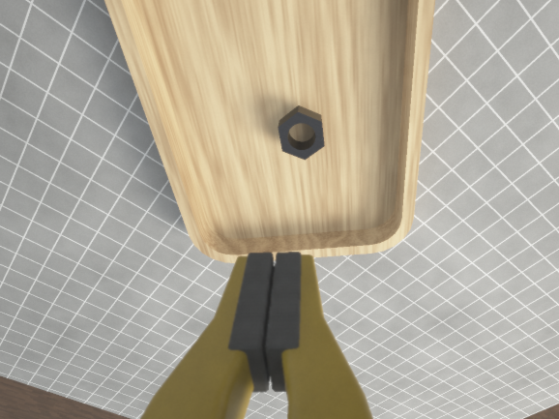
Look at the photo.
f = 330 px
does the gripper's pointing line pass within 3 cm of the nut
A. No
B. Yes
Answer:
B
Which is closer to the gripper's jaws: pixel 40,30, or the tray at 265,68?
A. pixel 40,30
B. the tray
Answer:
B
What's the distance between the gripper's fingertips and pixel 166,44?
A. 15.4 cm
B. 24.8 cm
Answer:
A
